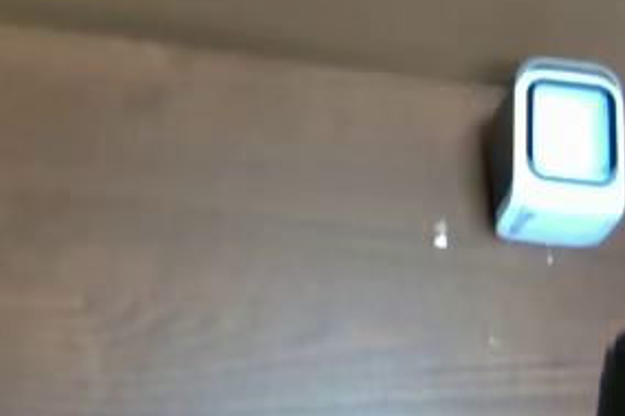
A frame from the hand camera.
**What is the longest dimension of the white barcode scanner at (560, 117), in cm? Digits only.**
14.9

